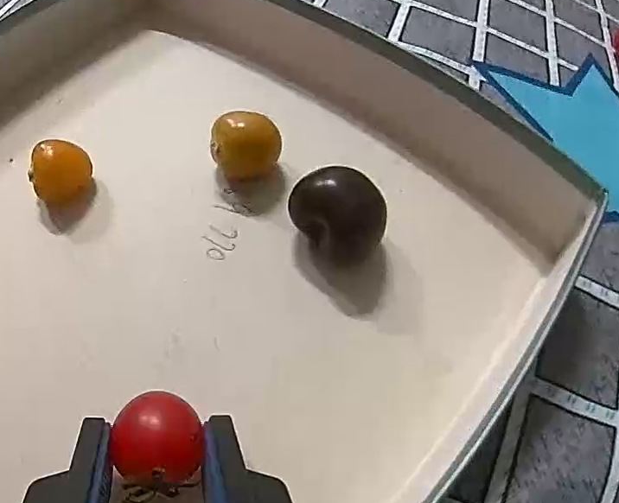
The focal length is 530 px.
Question: How far away from the viewer does the spot at pixel column 132, row 28 sit?
[A] 44.3 centimeters
[B] 21.5 centimeters
[C] 10.4 centimeters
Answer: [B] 21.5 centimeters

Question: So how far away from us is the spot at pixel column 79, row 286 in this picture?
[A] 14.6 centimeters
[B] 10.3 centimeters
Answer: [A] 14.6 centimeters

Question: please estimate depth for the spot at pixel column 581, row 485
[A] 13.3 centimeters
[B] 6.2 centimeters
[C] 2.9 centimeters
Answer: [A] 13.3 centimeters

Question: How far is the spot at pixel column 404, row 90 located from the spot at pixel column 374, row 410?
[A] 20.0 centimeters
[B] 38.4 centimeters
[C] 10.4 centimeters
Answer: [C] 10.4 centimeters

Question: Quick one: depth of the spot at pixel column 374, row 410?
[A] 9.4 centimeters
[B] 13.7 centimeters
[C] 28.7 centimeters
[D] 19.8 centimeters
Answer: [B] 13.7 centimeters

Question: what is distance of the spot at pixel column 404, row 90 to the camera
[A] 3.9 centimeters
[B] 17.5 centimeters
[C] 1.8 centimeters
[D] 8.2 centimeters
Answer: [B] 17.5 centimeters

Question: What is the depth value of the spot at pixel column 365, row 321?
[A] 21.3 centimeters
[B] 10.5 centimeters
[C] 14.9 centimeters
[D] 30.3 centimeters
Answer: [C] 14.9 centimeters

Question: I want to know how far the spot at pixel column 436, row 22 is from the camera.
[A] 46.3 centimeters
[B] 89.4 centimeters
[C] 24.0 centimeters
[D] 12.4 centimeters
Answer: [C] 24.0 centimeters

